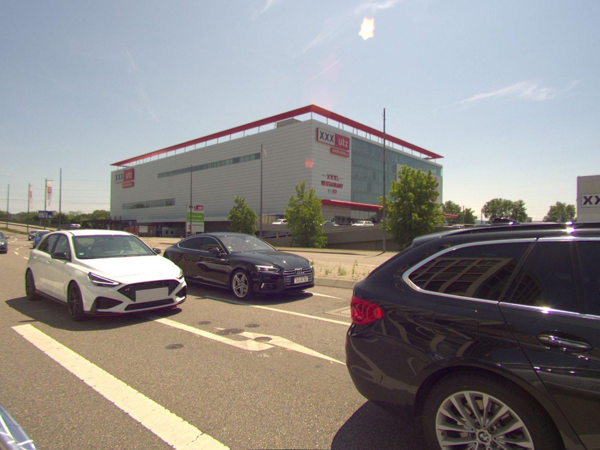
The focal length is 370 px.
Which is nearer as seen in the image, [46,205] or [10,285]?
[10,285]

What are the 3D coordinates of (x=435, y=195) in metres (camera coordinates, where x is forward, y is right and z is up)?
(32.95, 11.81, 2.48)

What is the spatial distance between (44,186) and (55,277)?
81.3m

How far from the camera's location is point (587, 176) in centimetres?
3045

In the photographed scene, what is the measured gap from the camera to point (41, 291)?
718cm

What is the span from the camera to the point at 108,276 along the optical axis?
5868 mm

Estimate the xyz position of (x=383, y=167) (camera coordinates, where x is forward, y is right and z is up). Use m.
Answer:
(30.69, 6.84, 4.53)

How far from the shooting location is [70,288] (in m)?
6.21

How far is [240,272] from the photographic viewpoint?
7.77m

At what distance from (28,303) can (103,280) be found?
2936 mm

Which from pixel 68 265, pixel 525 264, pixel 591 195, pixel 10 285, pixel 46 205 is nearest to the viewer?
pixel 525 264

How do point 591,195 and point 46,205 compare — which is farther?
point 46,205

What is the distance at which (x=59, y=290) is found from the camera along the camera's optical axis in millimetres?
6505

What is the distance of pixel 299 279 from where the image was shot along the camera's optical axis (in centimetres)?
772

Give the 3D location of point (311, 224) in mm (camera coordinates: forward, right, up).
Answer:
(42268, 1254, 88)

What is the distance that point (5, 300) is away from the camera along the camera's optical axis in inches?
311

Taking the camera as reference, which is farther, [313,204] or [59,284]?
[313,204]

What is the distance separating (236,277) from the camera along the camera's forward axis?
7853 mm

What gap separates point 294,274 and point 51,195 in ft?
271

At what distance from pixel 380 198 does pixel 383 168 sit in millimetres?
6017

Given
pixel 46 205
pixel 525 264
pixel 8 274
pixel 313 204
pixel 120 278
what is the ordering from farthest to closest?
pixel 46 205
pixel 313 204
pixel 8 274
pixel 120 278
pixel 525 264

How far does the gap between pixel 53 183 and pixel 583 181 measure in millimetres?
84141

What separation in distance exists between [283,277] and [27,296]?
5362 mm
